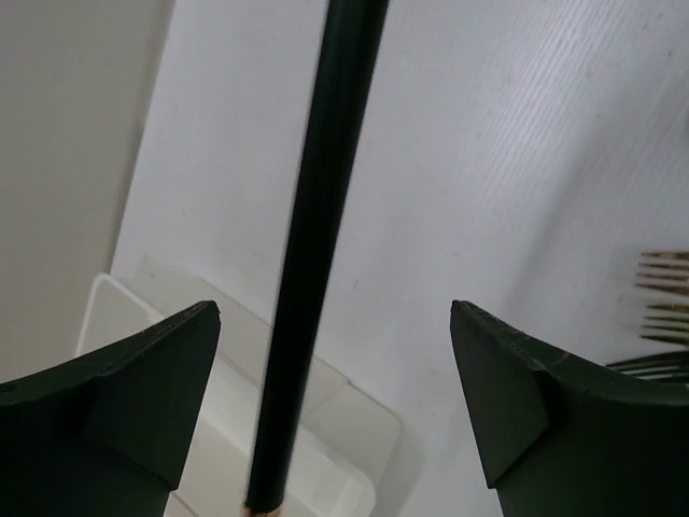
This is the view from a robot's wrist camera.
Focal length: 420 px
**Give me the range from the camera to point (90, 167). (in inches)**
15.6

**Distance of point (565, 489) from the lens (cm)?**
7.3

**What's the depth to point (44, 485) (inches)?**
2.7

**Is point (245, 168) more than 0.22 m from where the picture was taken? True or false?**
True.

